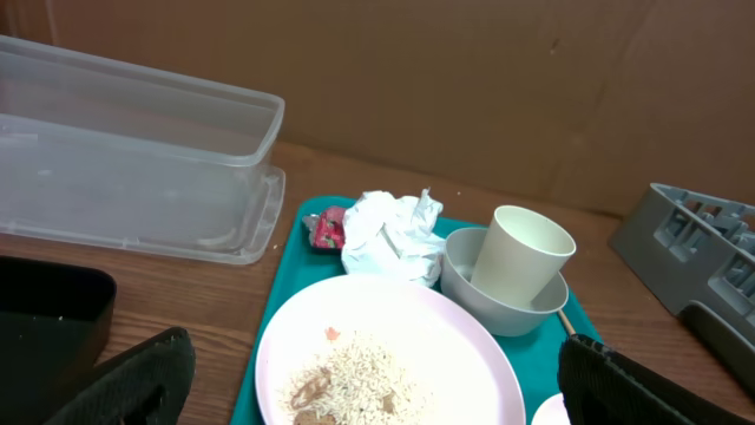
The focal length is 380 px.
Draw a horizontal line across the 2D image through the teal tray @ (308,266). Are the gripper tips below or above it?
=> Below
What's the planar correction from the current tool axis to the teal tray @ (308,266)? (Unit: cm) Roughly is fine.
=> 7 cm left, 13 cm down
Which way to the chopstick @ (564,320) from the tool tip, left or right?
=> Right
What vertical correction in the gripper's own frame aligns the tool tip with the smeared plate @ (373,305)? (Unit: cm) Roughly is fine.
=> 14 cm down
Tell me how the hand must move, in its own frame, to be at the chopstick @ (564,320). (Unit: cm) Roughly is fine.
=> 19 cm right, 19 cm down, 23 cm forward
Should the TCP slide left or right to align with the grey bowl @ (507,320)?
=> Right
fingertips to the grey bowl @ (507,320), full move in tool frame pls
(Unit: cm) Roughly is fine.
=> 11 cm right, 15 cm down, 18 cm forward
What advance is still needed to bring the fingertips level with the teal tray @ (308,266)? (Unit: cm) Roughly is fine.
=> 23 cm
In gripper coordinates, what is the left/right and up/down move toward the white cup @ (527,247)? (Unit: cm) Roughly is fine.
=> 12 cm right, 9 cm down
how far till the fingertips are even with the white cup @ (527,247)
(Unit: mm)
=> 199 mm
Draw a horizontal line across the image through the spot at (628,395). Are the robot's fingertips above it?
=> Yep
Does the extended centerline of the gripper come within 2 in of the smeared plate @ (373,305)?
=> Nope
